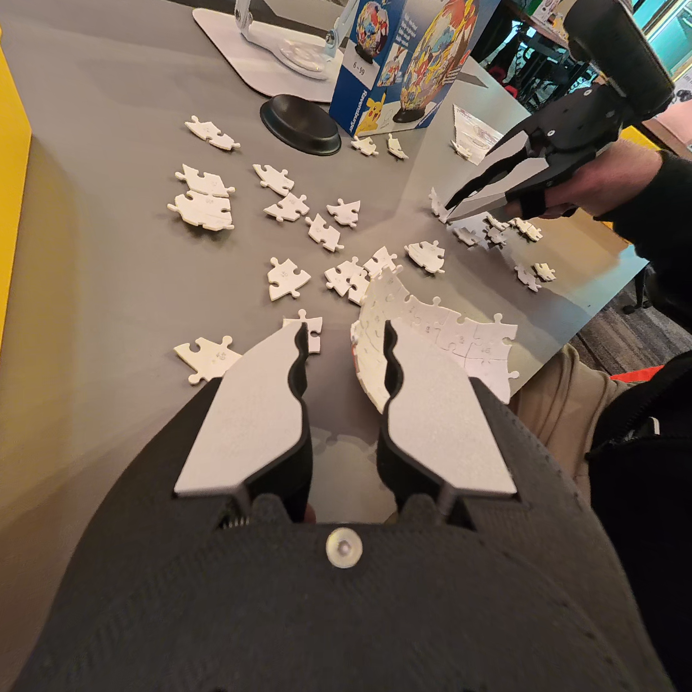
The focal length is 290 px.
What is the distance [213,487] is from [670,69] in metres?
6.064

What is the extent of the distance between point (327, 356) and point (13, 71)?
1.016 feet

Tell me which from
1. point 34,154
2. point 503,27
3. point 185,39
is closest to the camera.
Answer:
point 34,154

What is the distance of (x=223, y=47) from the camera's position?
0.332 meters

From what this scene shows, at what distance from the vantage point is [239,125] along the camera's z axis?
28.3 cm

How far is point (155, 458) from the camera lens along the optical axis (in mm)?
68

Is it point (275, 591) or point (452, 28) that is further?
point (452, 28)

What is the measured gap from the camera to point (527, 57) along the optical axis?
3.062 meters

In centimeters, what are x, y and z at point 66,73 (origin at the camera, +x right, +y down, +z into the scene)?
(-22.2, -21.6, 23.0)

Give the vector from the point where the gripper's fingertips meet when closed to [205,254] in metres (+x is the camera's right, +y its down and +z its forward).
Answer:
(-0.098, -0.053, 0.059)

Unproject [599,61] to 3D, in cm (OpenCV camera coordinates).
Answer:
(19.2, -21.5, 22.0)

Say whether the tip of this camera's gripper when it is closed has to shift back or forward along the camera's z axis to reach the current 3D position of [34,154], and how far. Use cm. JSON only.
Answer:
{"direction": "forward", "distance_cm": 4.5}

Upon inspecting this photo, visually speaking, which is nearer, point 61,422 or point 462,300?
point 61,422

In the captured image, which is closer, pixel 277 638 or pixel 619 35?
pixel 277 638

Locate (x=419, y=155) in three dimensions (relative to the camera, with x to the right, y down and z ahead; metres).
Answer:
(0.102, -0.266, 0.405)

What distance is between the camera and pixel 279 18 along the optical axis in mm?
439

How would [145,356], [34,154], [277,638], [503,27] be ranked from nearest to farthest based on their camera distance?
[277,638] → [145,356] → [34,154] → [503,27]

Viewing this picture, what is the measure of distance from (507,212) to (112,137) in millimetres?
372

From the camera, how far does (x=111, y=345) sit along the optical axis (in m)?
0.154

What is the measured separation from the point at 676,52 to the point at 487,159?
5.881 metres

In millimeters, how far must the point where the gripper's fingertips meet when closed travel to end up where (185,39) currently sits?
410

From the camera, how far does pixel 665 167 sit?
0.276m

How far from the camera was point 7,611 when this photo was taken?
0.103m

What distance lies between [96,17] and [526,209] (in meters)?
0.462

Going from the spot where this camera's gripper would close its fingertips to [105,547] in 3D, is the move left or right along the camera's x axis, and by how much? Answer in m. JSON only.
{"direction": "left", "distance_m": 0.044}

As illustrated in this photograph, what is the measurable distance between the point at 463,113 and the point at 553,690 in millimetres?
753

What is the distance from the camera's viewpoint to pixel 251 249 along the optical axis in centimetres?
21.9
